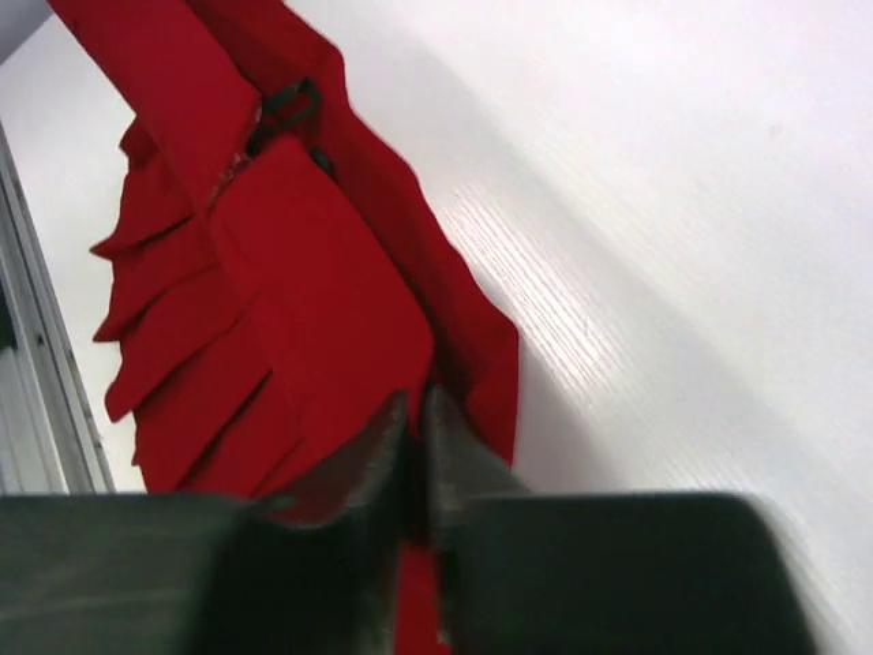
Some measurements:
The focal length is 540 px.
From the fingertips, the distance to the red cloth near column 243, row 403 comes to 19 cm.
